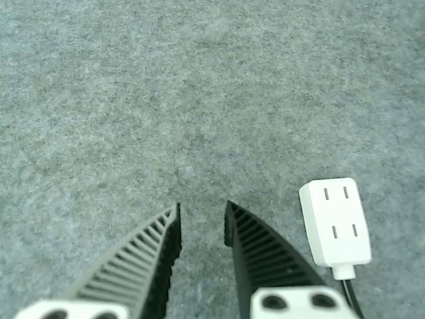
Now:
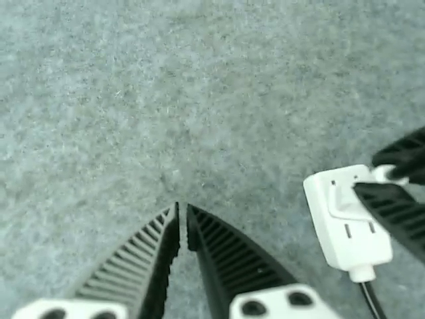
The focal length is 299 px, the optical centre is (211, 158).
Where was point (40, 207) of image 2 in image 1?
[64, 184]
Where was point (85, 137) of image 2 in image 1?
[112, 130]
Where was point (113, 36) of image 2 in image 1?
[146, 50]
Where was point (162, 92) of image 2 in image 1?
[183, 100]
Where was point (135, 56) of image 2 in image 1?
[163, 69]
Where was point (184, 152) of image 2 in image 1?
[197, 153]
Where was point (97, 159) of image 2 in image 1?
[120, 149]
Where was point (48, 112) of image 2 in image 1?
[81, 105]
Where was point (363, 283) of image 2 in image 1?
[344, 281]
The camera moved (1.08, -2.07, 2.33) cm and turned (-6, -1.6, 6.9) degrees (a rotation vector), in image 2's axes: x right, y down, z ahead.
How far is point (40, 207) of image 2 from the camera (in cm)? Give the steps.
Match in image 1: (64, 184)
Lens distortion: small
Without the rotation = (64, 184) rotated by (6, 1.6, -6.9) degrees = (77, 169)
Disparity in y = 169 - 207 = -38 px
Pixels from centre = 169 - 158 = 11 px
Depth = (focal length * move down - pixels from centre * move ahead) / disparity = (299 * (-2.07) - 11 * 2.33) / (-38) = (-618.93 - 25.63) / (-38) = -644.56 / (-38) = 17.0 cm
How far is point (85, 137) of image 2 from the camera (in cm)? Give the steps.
Match in image 1: (112, 130)
Lens distortion: small
Without the rotation = (112, 130) rotated by (6, 1.6, -6.9) degrees = (115, 110)
Disparity in x = 115 - 85 = 30 px
Pixels from centre = 115 - 211 = -96 px
Depth = (focal length * move right - pixels from centre * move ahead) / disparity = (299 * 1.08 - (-96) * 2.33) / 30 = (322.92 - (-223.68)) / 30 = 546.6 / 30 = 18.2 cm
